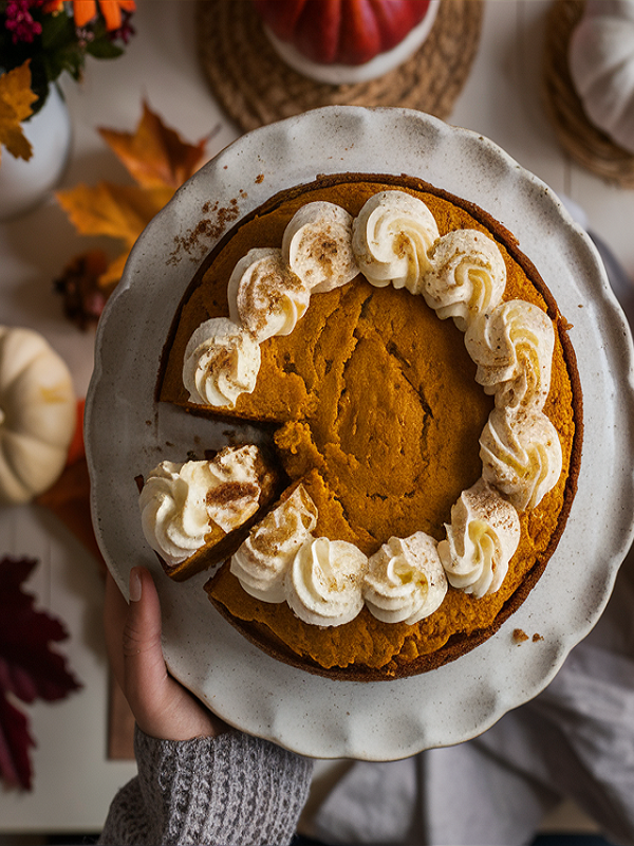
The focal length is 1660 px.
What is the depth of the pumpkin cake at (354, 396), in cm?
81.0
